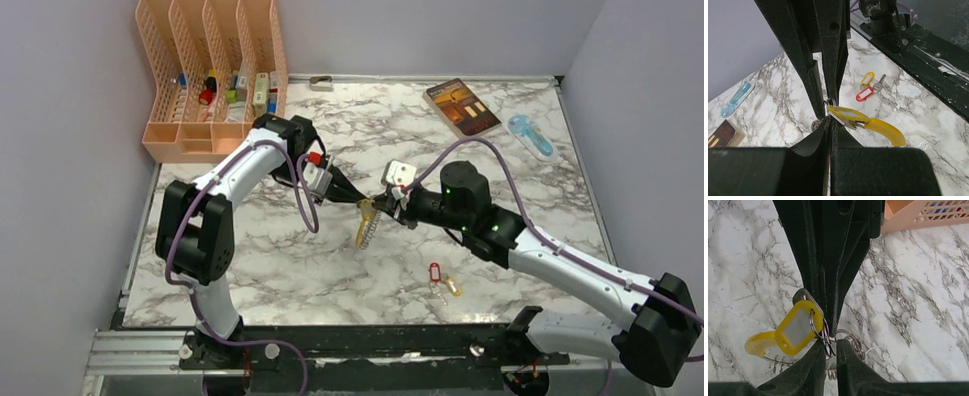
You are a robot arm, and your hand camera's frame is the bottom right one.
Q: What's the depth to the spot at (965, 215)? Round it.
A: Approximately 54 centimetres.
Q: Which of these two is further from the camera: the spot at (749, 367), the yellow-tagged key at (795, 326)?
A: The spot at (749, 367).
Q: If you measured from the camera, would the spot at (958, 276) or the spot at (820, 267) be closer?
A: The spot at (820, 267).
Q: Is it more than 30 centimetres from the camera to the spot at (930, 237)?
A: Yes.
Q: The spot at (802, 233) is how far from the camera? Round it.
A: Approximately 12 centimetres.
